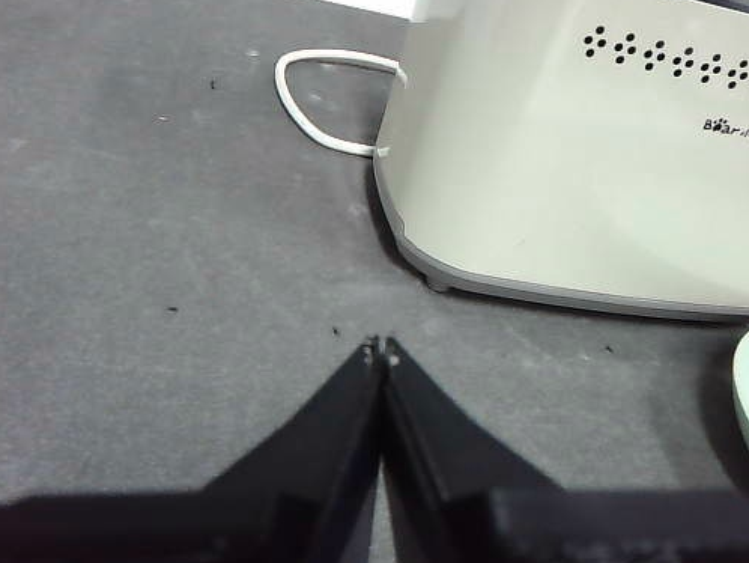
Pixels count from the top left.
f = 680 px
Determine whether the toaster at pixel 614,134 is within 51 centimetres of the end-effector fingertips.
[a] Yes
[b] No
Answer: a
